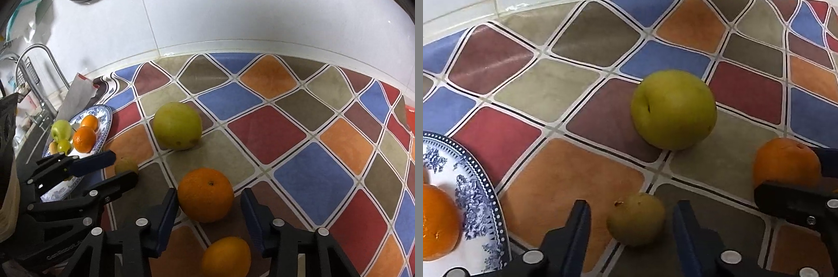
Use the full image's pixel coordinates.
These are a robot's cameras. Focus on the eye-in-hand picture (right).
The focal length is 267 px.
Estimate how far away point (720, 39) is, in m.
0.278
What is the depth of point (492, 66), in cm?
22.4
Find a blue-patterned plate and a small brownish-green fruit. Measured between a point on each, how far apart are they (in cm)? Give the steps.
Blue-patterned plate: at (482, 191), depth ≈ 13.0 cm
Small brownish-green fruit: at (636, 220), depth ≈ 11.6 cm
Offset in the image plane ≈ 8.5 cm
Depth offset = 13.0 − 11.6 = 1.4 cm
Straight-line distance = √(offset in the image plane² + depth offset²) = √(8.5² + 1.4²) = 8.6 cm
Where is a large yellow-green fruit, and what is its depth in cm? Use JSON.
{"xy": [673, 109], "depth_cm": 14.1}
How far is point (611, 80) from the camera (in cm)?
21.7
